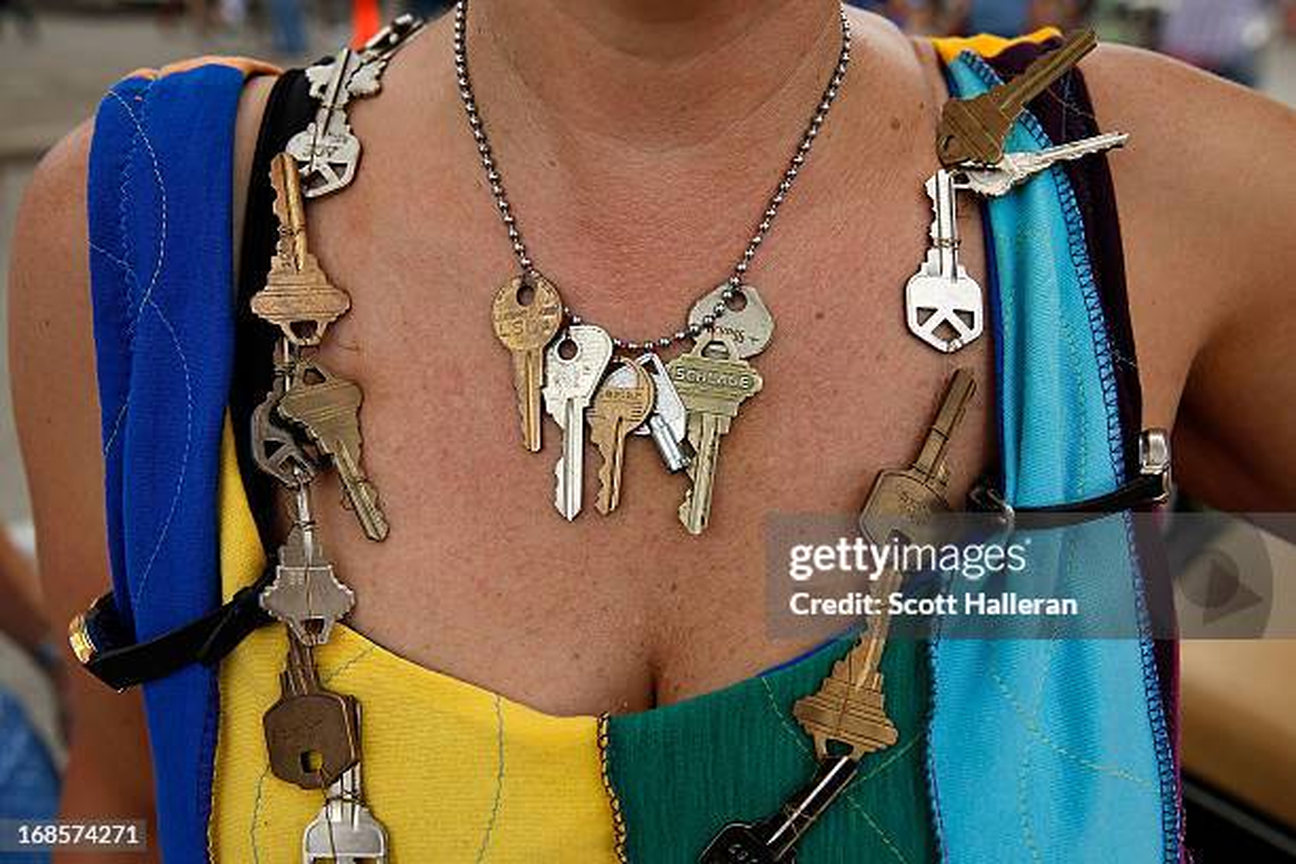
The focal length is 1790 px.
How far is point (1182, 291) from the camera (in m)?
0.515
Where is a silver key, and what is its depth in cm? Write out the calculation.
Location: (572, 403)
Opposite edges: (564, 515), (581, 325)
Apparent span = √((581 - 564)² + (515 - 325)²) = 191 px
True span ≈ 5.4 cm
Depth = focal length × true span / apparent span = 1790 × 5.4 / 191 = 50.6 cm
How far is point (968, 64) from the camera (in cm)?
53.2
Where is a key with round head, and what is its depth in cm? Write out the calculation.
Location: (710, 414)
Opposite edges: (695, 532), (718, 335)
Apparent span = √((718 - 695)² + (532 - 335)²) = 198 px
True span ≈ 5.6 cm
Depth = focal length × true span / apparent span = 1790 × 5.6 / 198 = 50.6 cm
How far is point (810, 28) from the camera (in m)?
0.512
